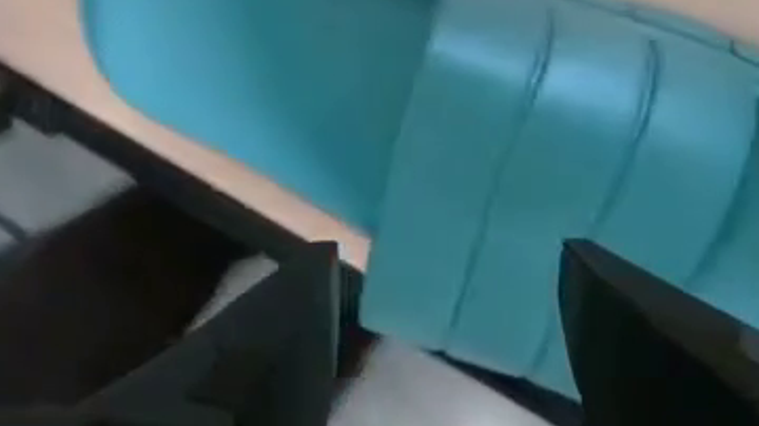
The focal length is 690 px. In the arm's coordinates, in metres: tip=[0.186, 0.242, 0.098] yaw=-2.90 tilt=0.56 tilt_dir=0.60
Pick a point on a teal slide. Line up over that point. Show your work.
Teal slide: pixel (502, 114)
Going straight down, the gripper lands at: (568, 121)
Offset right in the picture ≈ -0.014 m
Offset up in the picture ≈ -0.001 m
Picture right, in the arm's axes = (cos(yaw), sin(yaw)) = (cos(-2.90), sin(-2.90)) = (-0.971, -0.239)
Picture up, in the arm's axes = (-sin(yaw), cos(yaw)) = (0.239, -0.971)
Move = offset right × picture right + offset up × picture up = -0.014 × (-0.971, -0.239) + (-0.001) × (0.239, -0.971) = (0.013, 0.004) m
Goal = tip + move = (0.186, 0.242) + (0.013, 0.004) = (0.199, 0.246) m
Distance to move = √(0.013² + 0.004²) = 0.014 m
Lined up before moving (within 0.02 m)? 0.014 < 0.02, so yes
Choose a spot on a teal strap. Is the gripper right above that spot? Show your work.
Teal strap: pixel (490, 36)
Going straight down, the gripper lands at: (568, 121)
Offset right in the picture ≈ -0.021 m
Offset up in the picture ≈ 0.014 m
Picture right, in the arm's axes = (cos(yaw), sin(yaw)) = (cos(-2.90), sin(-2.90)) = (-0.971, -0.239)
Picture up, in the arm's axes = (-sin(yaw), cos(yaw)) = (0.239, -0.971)
Move = offset right × picture right + offset up × picture up = -0.021 × (-0.971, -0.239) + 0.014 × (0.239, -0.971) = (0.024, -0.009) m
Goal = tip + move = (0.186, 0.242) + (0.024, -0.009) = (0.210, 0.233) m
Distance to move = √(0.024² + (-0.009)²) = 0.026 m
Lined up (within 0.02 m)? 0.026 ≥ 0.02, so no
